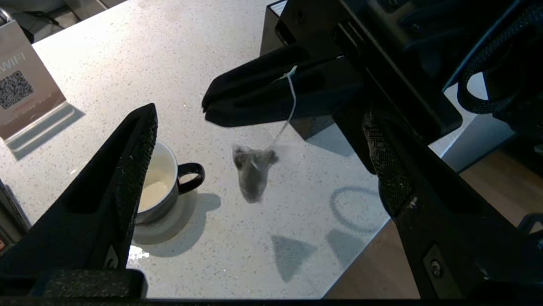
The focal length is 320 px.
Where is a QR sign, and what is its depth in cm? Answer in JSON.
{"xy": [12, 89], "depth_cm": 41.1}
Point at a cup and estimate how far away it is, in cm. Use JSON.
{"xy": [164, 188], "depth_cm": 35.1}
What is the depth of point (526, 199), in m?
1.241
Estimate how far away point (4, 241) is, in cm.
32.5
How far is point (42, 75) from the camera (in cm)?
43.2
